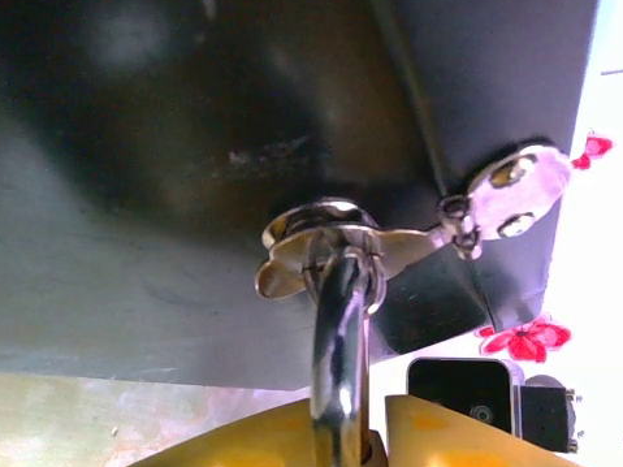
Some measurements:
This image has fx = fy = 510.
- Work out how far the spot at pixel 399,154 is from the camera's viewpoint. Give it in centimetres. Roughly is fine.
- 6 cm, roughly.
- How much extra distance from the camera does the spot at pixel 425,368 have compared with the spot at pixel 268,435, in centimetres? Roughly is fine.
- 12 cm, approximately.
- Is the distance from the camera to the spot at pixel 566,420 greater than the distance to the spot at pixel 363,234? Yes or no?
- Yes
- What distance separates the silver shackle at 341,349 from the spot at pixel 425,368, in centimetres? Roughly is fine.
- 15 cm or so.
